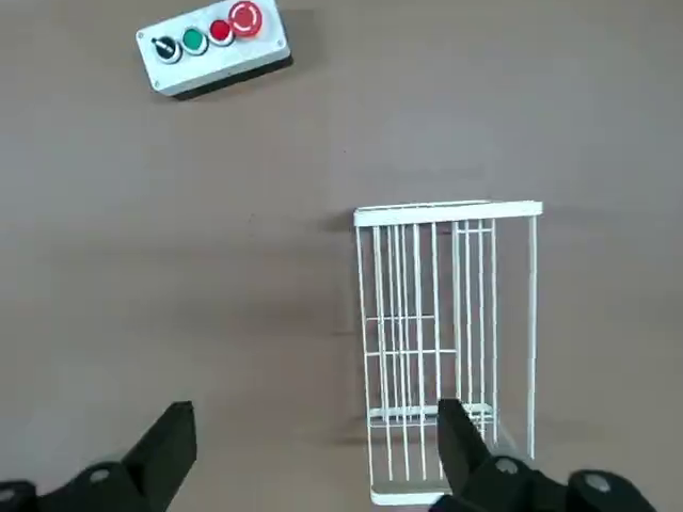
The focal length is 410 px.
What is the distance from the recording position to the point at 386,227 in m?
0.566

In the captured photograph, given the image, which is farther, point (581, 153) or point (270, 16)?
point (581, 153)

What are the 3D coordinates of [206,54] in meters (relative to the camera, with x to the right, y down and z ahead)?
(-0.161, -0.240, 0.485)

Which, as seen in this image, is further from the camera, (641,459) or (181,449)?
(641,459)

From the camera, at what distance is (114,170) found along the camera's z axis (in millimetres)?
572

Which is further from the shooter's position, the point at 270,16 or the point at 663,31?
the point at 663,31

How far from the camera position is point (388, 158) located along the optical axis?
1.817ft

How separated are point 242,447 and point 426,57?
0.615 metres

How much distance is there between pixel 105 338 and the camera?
1.997ft

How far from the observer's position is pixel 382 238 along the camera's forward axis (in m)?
0.568

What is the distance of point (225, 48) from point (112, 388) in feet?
1.675

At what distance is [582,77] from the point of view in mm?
529

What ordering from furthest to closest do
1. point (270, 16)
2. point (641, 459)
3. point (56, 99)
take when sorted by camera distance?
1. point (641, 459)
2. point (56, 99)
3. point (270, 16)

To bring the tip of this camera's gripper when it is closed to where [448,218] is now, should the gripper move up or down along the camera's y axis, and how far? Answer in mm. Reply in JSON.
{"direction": "up", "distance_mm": 92}

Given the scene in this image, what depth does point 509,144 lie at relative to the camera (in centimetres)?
54.5

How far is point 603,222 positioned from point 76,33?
751mm

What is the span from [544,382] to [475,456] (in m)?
0.564

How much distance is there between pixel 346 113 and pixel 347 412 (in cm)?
42.5

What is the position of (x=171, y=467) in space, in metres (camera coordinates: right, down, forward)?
(-0.050, 0.061, 0.120)

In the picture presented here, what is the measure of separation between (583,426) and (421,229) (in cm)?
37.6

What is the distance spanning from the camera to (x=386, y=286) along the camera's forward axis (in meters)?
0.577

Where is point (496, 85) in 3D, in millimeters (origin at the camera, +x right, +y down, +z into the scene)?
(200, -224, 535)

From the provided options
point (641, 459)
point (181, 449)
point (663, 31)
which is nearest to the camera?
point (181, 449)

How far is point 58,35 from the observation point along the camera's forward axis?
1.799ft

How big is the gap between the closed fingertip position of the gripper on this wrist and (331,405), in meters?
0.482

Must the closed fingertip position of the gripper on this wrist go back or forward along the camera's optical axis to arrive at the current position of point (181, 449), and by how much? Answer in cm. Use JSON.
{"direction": "back", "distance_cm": 2.7}

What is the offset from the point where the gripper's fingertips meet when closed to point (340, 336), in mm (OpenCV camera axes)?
(6, 58, 437)
